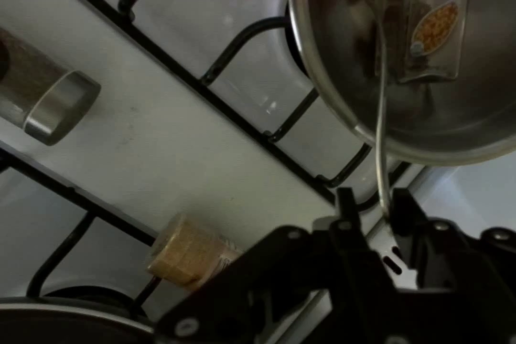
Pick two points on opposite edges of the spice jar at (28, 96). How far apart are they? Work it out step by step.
Actual size ≈ 4.0 cm
Endpoints: (13, 124), (50, 58)
Size in pixels = √((50 − 13)² + (124 − 58)²) = 76 px
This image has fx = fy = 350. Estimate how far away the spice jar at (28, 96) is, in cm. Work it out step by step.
Distance = focal length × actual size ÷ size in pixels = 350 × 4.0 ÷ 76 = 18.4 cm
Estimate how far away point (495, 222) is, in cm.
26.3
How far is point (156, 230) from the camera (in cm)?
25.8
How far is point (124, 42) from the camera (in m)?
0.220
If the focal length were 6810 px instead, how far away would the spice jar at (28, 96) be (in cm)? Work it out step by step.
Distance = focal length × actual size ÷ size in pixels = 6810 × 4.0 ÷ 76 = 358.4 cm
